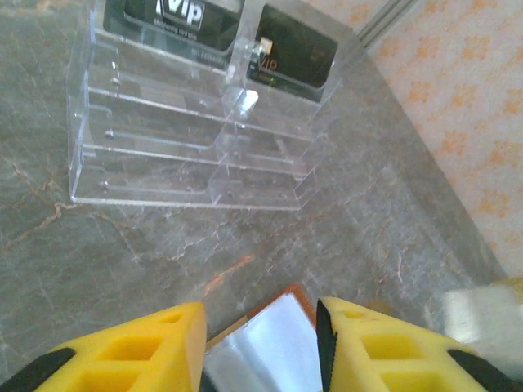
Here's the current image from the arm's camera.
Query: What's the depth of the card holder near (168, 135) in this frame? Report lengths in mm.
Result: The camera is 225 millimetres from the card holder near (168, 135).
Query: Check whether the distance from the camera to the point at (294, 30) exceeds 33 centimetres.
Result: Nope.
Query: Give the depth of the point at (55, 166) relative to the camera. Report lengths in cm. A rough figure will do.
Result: The depth is 20 centimetres.
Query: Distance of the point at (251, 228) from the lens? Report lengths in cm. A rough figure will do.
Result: Depth: 27 centimetres.
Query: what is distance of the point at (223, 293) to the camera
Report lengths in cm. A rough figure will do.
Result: 22 centimetres.
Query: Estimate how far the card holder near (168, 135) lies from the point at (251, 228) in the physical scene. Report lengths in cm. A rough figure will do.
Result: It comes to 10 centimetres.
